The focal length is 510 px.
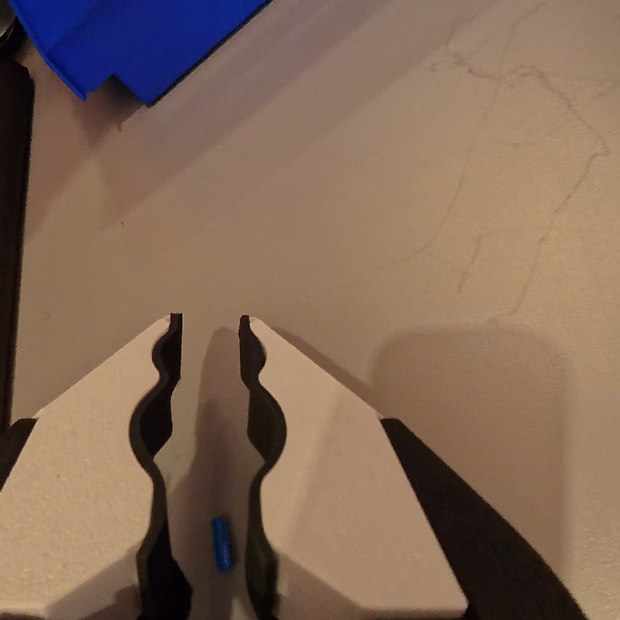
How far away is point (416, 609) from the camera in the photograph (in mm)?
63

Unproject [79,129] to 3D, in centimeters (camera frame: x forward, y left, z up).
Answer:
(26.1, 12.4, 9.4)

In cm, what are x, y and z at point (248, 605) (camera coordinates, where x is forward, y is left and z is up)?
(14.1, 1.9, -8.9)

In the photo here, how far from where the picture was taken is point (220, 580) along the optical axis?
146mm

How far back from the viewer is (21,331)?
22.1 centimetres

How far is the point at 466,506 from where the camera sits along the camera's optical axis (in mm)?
80

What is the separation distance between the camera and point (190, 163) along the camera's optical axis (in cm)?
22.2

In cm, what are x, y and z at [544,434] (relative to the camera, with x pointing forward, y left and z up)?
(13.8, -5.6, -3.3)

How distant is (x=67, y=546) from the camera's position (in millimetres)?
61

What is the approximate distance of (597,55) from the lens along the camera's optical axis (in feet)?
0.578

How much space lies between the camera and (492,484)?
0.449 feet

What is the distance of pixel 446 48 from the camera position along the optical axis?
19.7cm
